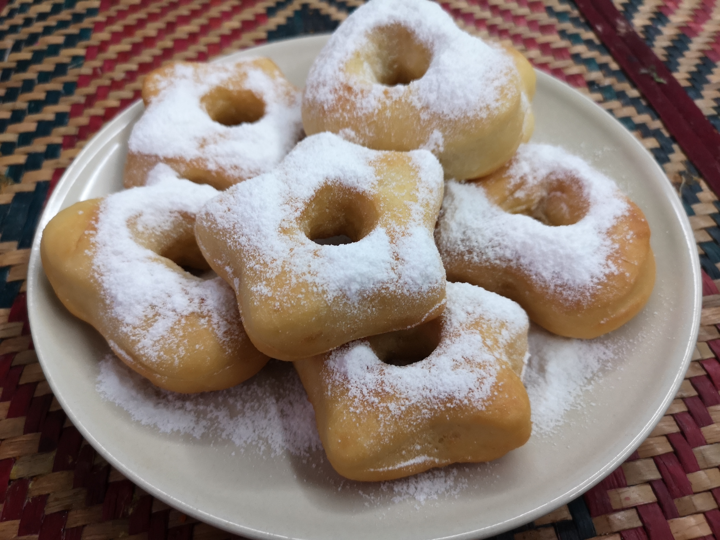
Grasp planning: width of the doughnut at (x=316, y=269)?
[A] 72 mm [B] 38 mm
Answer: A
